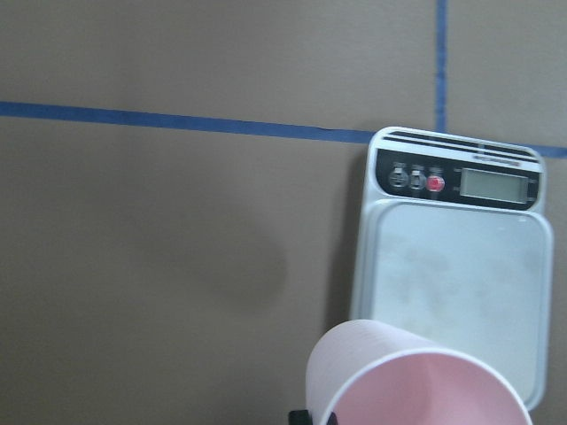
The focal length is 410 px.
Prompt: Determine whether the point at column 348, row 189 is positioned farther from the camera than the point at column 344, row 363. Reply YES or NO.
Response: YES

Prompt: Estimate depth: the point at column 223, row 178. [cm] Number only.
Response: 30.3

Prompt: the point at column 149, row 115 further than 10cm from cam
Reply YES or NO.
Response: YES

